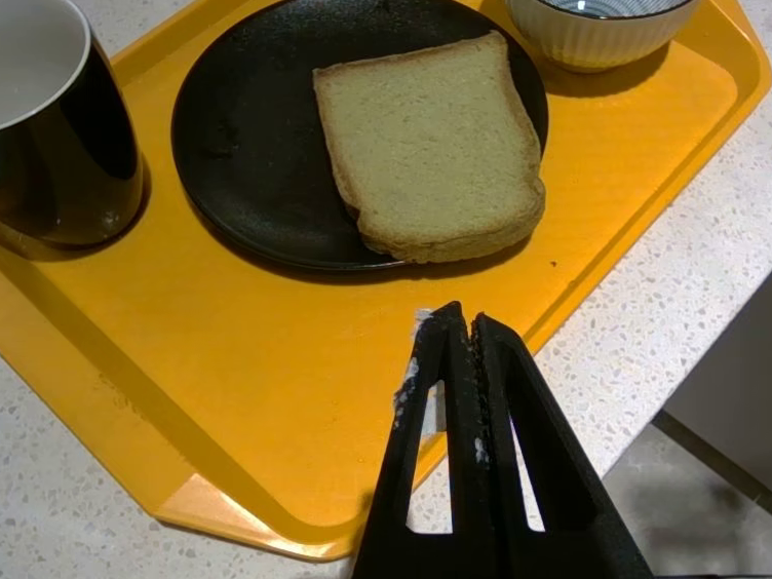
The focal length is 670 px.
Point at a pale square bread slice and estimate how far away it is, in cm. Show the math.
Pixel: (430, 137)
Endpoints: (335, 176), (534, 133)
Size in the image = √((534 − 335)² + (176 − 133)²) = 204 px
Physical size ≈ 10.2 cm
Depth = focal length × physical size / size in the image = 670 × 10.2 / 204 = 33.5 cm
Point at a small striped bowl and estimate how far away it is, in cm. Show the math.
Pixel: (594, 22)
Endpoints: (515, 25), (683, 25)
Size in the image = 683 − 515 = 168 px
Physical size ≈ 8.7 cm
Depth = focal length × physical size / size in the image = 670 × 8.7 / 168 = 34.7 cm
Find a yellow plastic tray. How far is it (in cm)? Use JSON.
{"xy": [216, 365], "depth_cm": 31.8}
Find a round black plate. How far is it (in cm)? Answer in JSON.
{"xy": [247, 131], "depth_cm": 36.7}
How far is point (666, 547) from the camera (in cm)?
109.0
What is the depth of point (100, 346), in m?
0.313
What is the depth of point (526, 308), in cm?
32.9
